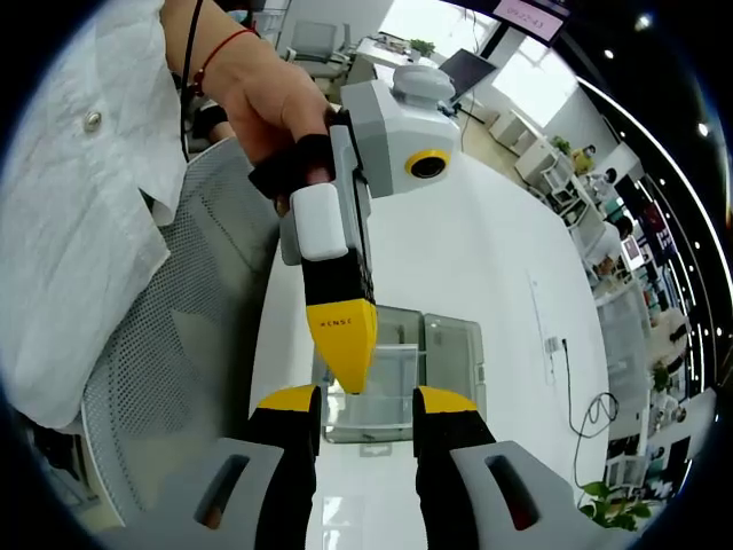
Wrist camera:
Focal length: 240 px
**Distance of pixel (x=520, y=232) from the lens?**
~62.1 cm.

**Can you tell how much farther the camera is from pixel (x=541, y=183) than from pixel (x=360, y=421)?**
~262.6 cm.

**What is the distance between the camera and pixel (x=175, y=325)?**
~16.8 cm.

